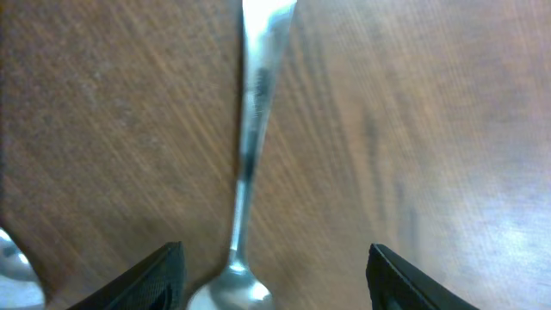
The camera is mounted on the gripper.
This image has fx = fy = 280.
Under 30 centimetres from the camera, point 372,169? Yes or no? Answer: yes
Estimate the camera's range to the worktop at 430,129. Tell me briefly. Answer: Its depth is about 12.6 centimetres.
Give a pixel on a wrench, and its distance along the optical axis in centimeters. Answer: I don't see a wrench.
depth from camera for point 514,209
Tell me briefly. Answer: Looks like 14.1 centimetres.
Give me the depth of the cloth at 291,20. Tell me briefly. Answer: The camera can't see the cloth from here.
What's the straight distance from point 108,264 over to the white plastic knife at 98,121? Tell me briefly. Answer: I can't see the white plastic knife here.
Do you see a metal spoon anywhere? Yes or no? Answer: yes
